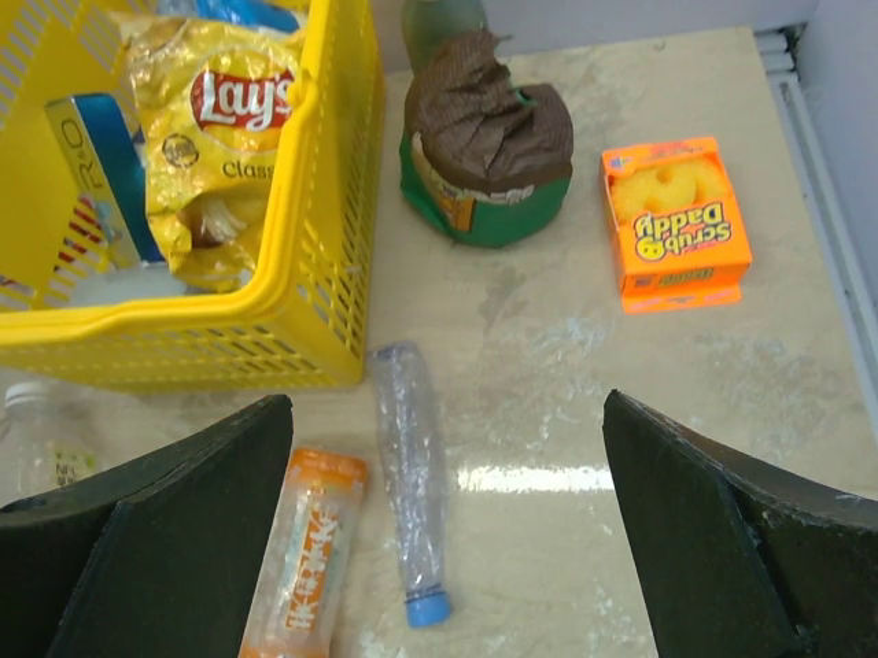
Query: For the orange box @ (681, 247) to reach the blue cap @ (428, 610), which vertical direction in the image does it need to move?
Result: down
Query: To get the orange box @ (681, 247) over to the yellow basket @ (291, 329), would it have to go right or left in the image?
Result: left
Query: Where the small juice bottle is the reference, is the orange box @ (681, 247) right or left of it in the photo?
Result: right
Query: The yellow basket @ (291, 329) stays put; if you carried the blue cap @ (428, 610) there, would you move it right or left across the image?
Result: left
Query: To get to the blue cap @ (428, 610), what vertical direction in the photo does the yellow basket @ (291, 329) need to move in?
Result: down
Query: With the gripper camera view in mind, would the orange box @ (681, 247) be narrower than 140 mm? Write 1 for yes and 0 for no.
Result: 1
